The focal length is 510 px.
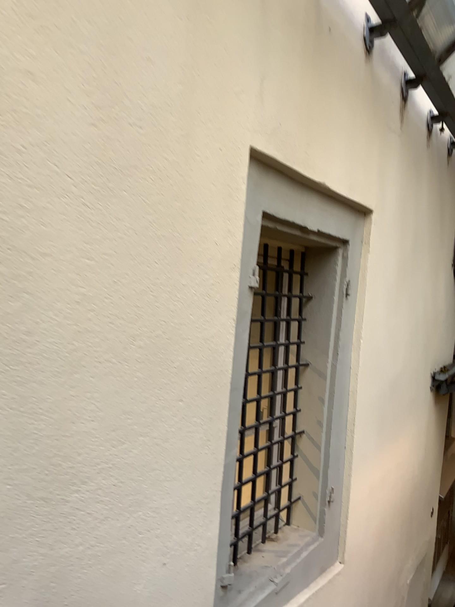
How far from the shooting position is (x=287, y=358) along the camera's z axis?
231 cm

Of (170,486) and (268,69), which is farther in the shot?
(268,69)

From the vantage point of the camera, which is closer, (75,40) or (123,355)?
(75,40)

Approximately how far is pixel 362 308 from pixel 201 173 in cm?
148

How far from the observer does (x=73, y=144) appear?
0.94 m

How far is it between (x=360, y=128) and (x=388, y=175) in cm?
48

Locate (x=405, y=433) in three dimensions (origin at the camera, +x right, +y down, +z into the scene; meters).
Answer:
(1.16, 0.87, 3.32)

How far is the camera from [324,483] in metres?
2.37

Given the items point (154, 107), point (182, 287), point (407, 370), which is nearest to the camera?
point (154, 107)

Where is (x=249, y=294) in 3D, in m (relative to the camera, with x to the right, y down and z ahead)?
(0.07, -0.03, 1.72)

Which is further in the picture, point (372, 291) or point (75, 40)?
point (372, 291)

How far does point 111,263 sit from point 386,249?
76.6 inches

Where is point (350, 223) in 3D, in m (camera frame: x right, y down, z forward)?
(0.57, -0.37, 2.34)

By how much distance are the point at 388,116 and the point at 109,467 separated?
2.25 metres

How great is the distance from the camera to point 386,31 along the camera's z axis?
225 centimetres

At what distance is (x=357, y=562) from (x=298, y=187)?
2034mm

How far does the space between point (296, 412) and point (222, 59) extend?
5.30ft

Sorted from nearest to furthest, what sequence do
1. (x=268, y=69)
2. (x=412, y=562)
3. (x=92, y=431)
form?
(x=92, y=431) → (x=268, y=69) → (x=412, y=562)

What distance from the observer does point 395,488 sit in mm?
3252

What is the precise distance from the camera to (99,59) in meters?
0.98

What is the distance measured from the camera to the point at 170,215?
1199 millimetres

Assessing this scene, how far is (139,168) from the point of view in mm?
1096

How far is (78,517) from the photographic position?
1033 mm
